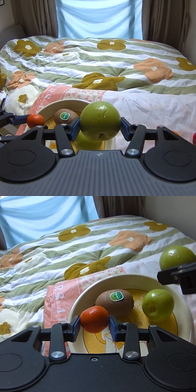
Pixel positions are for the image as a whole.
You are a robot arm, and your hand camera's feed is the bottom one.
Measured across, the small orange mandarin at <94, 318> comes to 3.2 cm.
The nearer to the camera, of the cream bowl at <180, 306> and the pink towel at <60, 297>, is the cream bowl.
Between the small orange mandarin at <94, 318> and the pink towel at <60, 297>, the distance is 14.7 cm.
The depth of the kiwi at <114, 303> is 19.0 cm.
